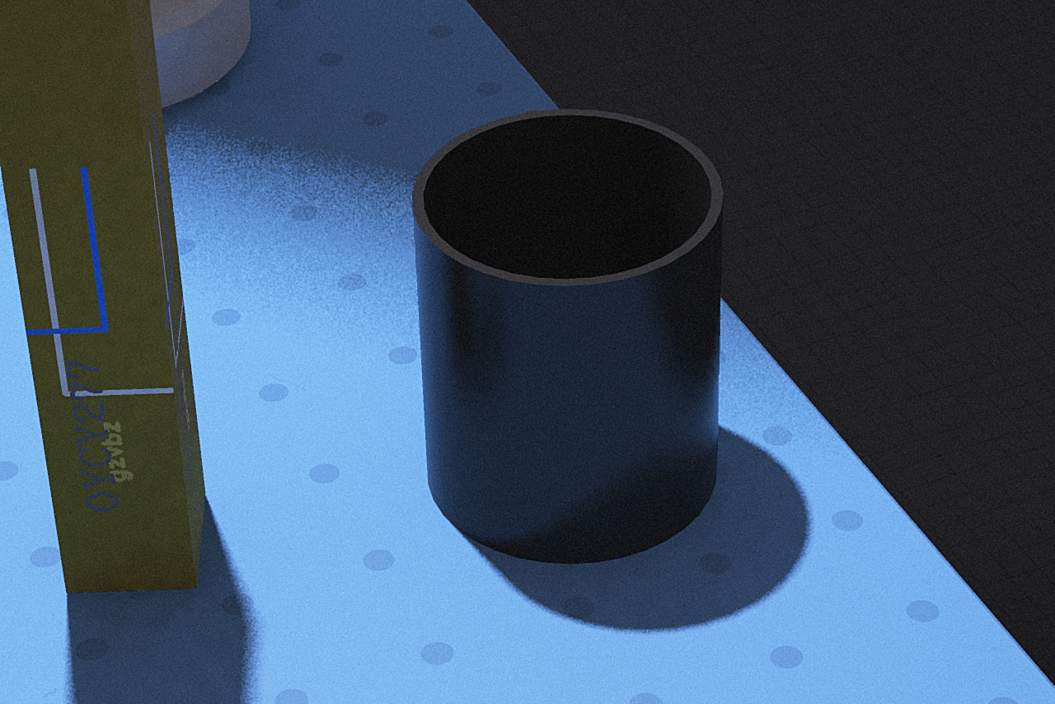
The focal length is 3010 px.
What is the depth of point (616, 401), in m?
0.792
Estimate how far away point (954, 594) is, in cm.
81.1
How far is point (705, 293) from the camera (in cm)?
79.4
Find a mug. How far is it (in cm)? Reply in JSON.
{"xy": [569, 364], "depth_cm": 78.2}
